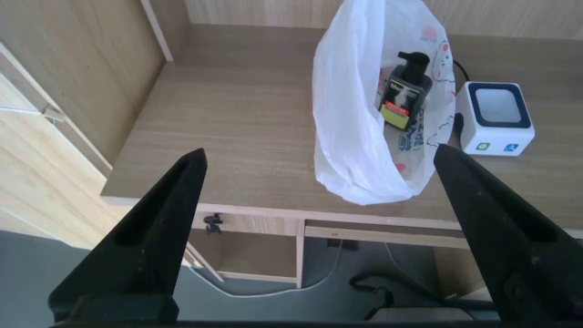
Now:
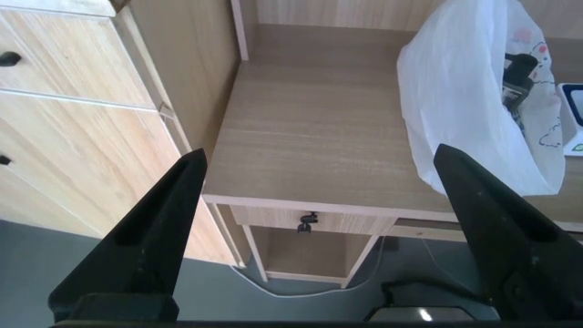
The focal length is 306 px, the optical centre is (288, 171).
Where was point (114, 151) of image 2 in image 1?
[22, 153]
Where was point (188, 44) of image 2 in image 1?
[80, 46]
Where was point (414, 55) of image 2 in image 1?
[317, 54]
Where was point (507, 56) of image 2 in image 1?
[402, 54]
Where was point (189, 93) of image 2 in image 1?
[87, 95]
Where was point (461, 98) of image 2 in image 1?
[340, 98]
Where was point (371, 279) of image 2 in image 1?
[328, 278]
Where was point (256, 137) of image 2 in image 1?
[164, 138]
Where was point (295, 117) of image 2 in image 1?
[208, 117]
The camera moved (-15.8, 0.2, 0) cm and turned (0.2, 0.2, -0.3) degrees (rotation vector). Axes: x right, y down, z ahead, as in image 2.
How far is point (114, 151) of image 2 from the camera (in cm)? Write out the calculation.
Same point in image 1: (22, 153)
Lens distortion: small
With the camera's turn undone = (22, 153) rotated by (-0.2, -0.2, 0.3) degrees = (20, 153)
Disparity in x = 20 - 114 = -94 px
Pixels from centre = 20 - 288 = -268 px
Depth = (focal length * move right - pixels from centre * move ahead) / disparity = (306 * (-15.8) - (-268) * 0) / (-94) = (-4834.8 - 0) / (-94) = -4834.8 / (-94) = 51.4 cm
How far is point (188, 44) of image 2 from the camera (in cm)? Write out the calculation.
Same point in image 1: (80, 46)
Lens distortion: small
With the camera's turn undone = (80, 46) rotated by (-0.2, -0.2, 0.3) degrees = (79, 46)
Disparity in x = 79 - 188 = -109 px
Pixels from centre = 79 - 288 = -209 px
Depth = (focal length * move right - pixels from centre * move ahead) / disparity = (306 * (-15.8) - (-209) * 0) / (-109) = (-4834.8 - 0) / (-109) = -4834.8 / (-109) = 44.4 cm
